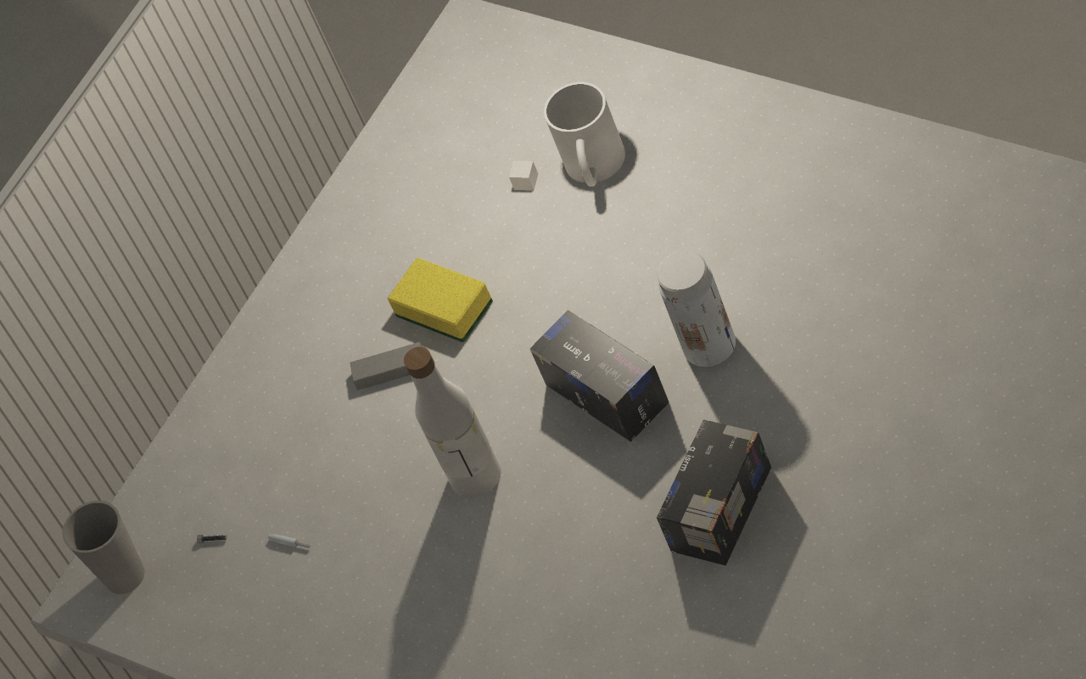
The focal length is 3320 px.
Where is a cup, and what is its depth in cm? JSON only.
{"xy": [104, 546], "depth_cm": 367.3}
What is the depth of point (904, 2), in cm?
502.8
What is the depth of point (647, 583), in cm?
358.9
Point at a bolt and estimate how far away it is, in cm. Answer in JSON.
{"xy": [203, 538], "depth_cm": 377.0}
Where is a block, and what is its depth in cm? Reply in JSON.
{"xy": [380, 367], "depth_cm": 383.2}
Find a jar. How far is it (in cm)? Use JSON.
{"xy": [696, 309], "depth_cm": 364.4}
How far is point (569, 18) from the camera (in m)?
5.186
